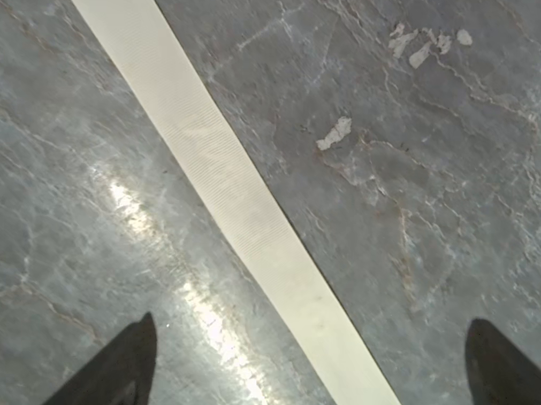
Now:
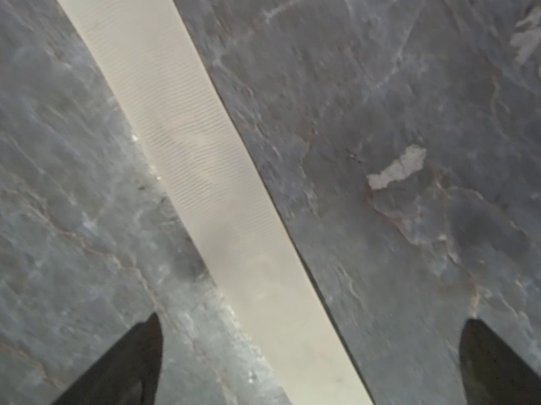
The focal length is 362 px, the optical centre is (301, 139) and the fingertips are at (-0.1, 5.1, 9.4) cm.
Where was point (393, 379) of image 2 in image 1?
[357, 291]
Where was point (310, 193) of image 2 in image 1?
[280, 159]
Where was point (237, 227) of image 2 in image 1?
[234, 190]
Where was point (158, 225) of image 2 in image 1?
[177, 198]
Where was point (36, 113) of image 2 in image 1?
[89, 128]
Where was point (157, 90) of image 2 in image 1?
[172, 102]
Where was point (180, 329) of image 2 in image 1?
[198, 277]
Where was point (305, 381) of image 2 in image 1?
[294, 303]
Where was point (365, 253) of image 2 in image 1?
[323, 196]
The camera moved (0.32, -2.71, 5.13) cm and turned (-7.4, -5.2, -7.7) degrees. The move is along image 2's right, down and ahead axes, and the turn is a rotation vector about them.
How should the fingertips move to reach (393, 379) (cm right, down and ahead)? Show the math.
Match in image 1: (357, 291)
Lens distortion: small
Corrected for the turn = (357, 291) rotated by (7.4, 5.2, 7.7) degrees = (370, 249)
Parallax in y = 249 - 379 = -130 px
Pixels from centre = 249 - 139 = 110 px
Depth = (focal length * move down - pixels from centre * move ahead) / parallax = (362 * (-2.71) - 110 * 5.13) / (-130) = (-981.02 - 564.3) / (-130) = -1545.32 / (-130) = 11.9 cm
Right of the camera ~ 3.0 cm
Down from the camera ~ 7.4 cm
From the fingertips = (right, down, depth) - fingertips = (3.0, 7.4, 11.9) - (-0.1, 5.1, 9.4) = (3.1, 2.3, 2.5) cm
Between the fingers? no
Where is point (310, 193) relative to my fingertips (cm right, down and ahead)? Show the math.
Match in image 1: (280, 159)
Lens distortion: small
Corrected for the turn = (280, 159) rotated by (7.4, 5.2, 7.7) degrees = (313, 112)
Parallax in y = 112 - 193 = -81 px
Pixels from centre = 112 - 139 = -27 px
Depth = (focal length * move down - pixels from centre * move ahead) / parallax = (362 * (-2.71) - (-27) * 5.13) / (-81) = (-981.02 - (-138.51)) / (-81) = -842.51 / (-81) = 10.4 cm
Right of the camera = (x - centre x) * depth / focal length = (310 - 301) * 10.4 / 362 = 0.3 cm
Down from the camera = (y - centre y) * depth / focal length = (193 - 139) * 10.4 / 362 = 1.6 cm
From the fingertips = (right, down, depth) - fingertips = (0.3, 1.6, 10.4) - (-0.1, 5.1, 9.4) = (0.4, -3.5, 1.0) cm
Between the fingers? no
